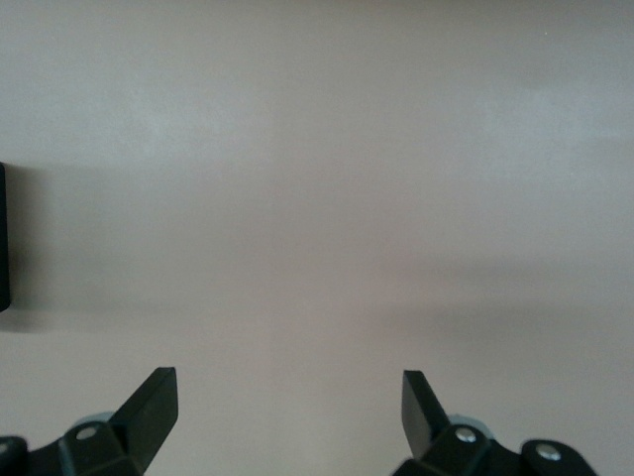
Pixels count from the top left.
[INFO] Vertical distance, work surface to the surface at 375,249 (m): 0.000
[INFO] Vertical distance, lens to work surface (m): 0.552
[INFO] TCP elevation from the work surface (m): 0.401
